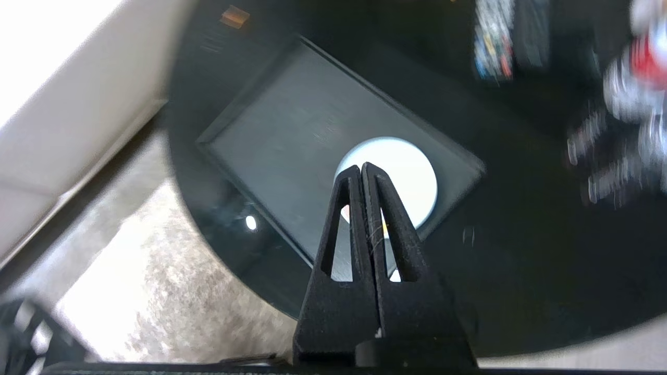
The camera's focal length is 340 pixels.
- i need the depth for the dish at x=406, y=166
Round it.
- 42 cm or so.
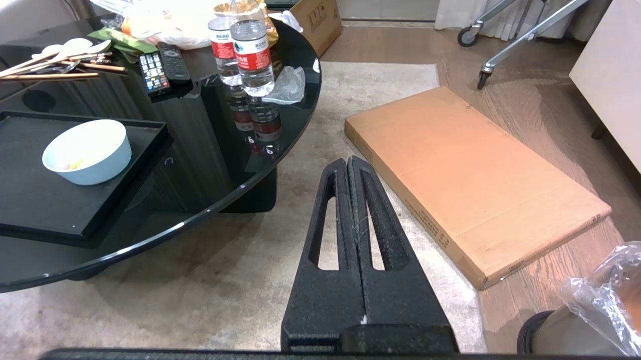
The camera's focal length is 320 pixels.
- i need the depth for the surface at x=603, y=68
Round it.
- 117 cm or so.
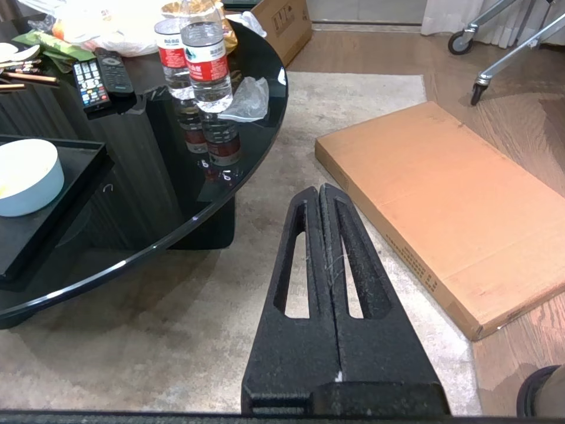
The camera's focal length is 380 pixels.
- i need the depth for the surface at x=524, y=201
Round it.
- 98 cm or so.
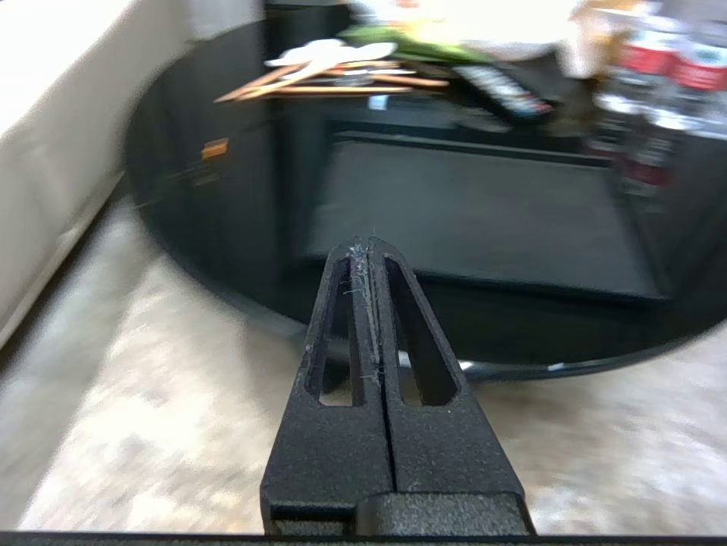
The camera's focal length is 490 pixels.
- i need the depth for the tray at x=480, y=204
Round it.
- 61 cm or so.
